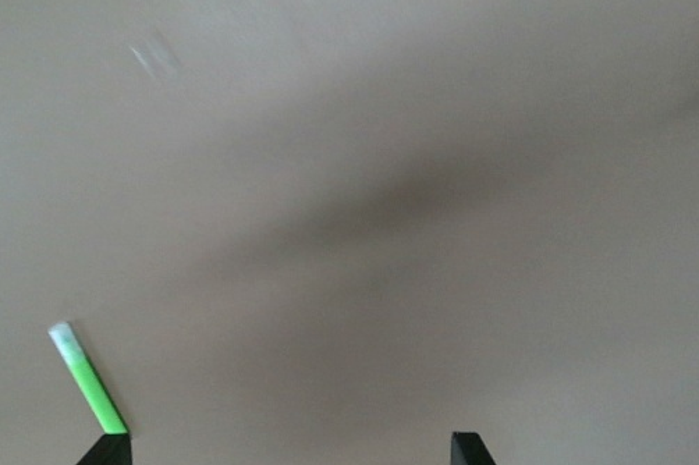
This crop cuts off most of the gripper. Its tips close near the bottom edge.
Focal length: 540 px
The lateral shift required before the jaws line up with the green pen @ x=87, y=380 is twenty centimetres to the left.
